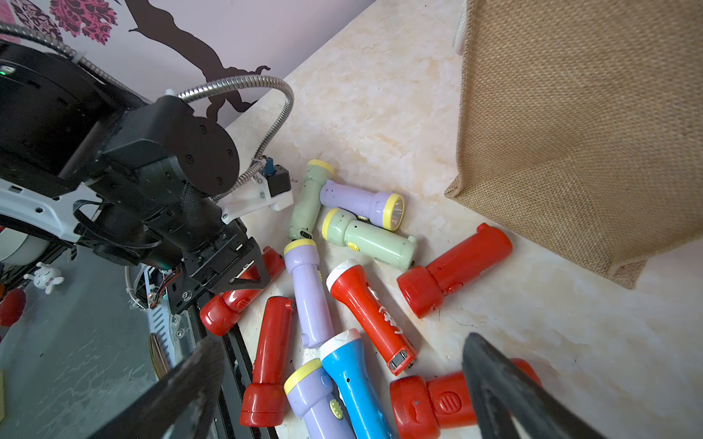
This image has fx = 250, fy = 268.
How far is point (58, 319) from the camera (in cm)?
48.3
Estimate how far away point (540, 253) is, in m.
0.267
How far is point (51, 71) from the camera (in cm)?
17.7
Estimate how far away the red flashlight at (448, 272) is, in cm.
25.8
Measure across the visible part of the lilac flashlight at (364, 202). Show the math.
Actual span ≈ 12.2 cm
Edge pixels: (322, 188), (403, 215)
Span in the image = √((403 - 322)² + (215 - 188)²) = 85 px
